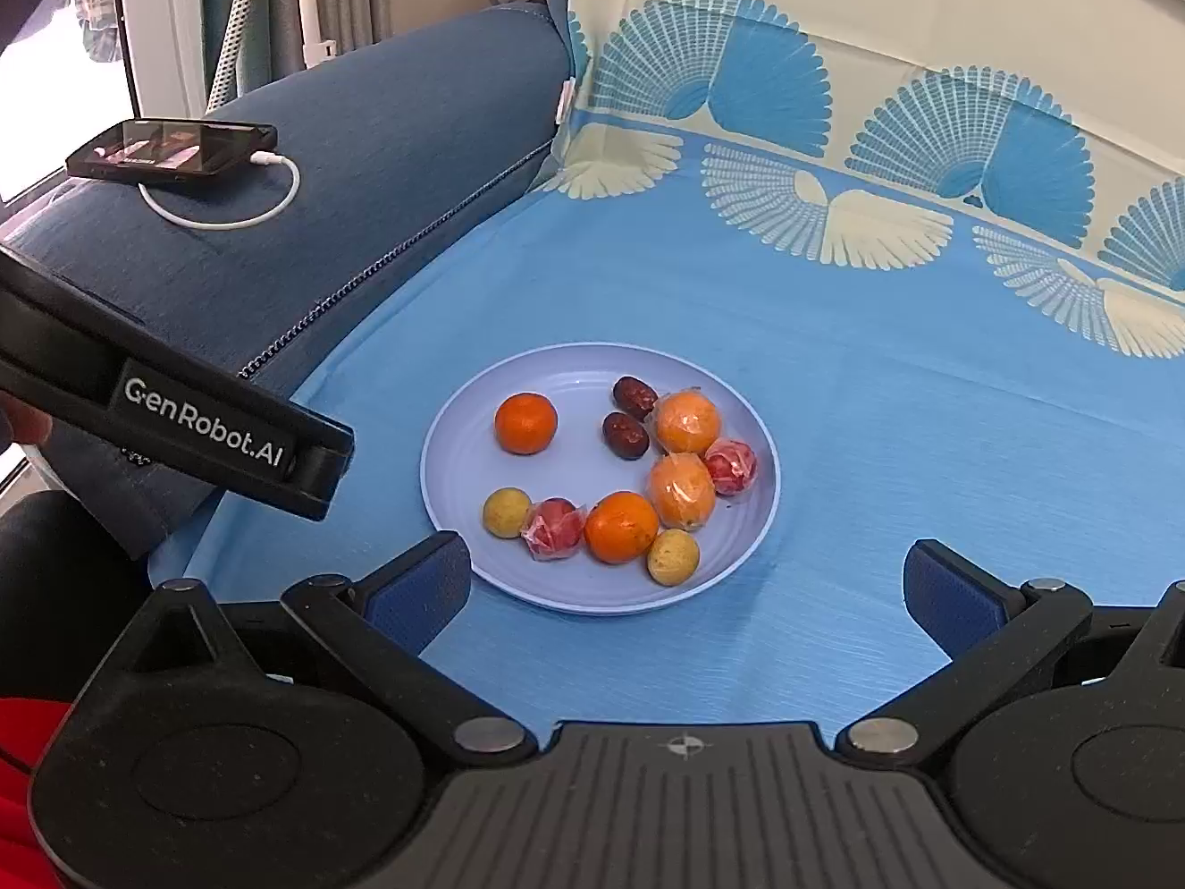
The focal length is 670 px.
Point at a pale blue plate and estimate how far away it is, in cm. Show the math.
Pixel: (466, 482)
Edges: (419, 479), (780, 479)
Apparent size = 780 - 419 = 361 px
Physical size ≈ 19.4 cm
Depth = focal length × physical size / apparent size = 670 × 19.4 / 361 = 36.0 cm
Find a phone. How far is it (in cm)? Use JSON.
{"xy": [171, 146], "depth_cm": 30.8}
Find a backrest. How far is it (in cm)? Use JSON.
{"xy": [872, 7], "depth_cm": 57.8}
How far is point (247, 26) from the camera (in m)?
0.647
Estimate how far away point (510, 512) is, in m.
0.326
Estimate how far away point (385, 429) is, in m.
0.379
